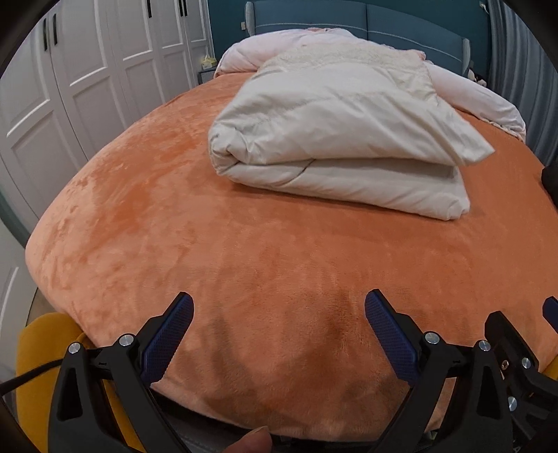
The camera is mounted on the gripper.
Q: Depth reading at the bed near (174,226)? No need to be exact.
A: 18 centimeters
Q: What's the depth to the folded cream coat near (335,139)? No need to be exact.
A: 14 centimeters
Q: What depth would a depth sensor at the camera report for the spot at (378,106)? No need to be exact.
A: 13 centimeters
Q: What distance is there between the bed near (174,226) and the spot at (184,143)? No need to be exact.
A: 19 centimeters
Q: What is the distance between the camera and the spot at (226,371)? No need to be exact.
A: 11 centimeters
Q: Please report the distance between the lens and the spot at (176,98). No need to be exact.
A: 55 centimeters
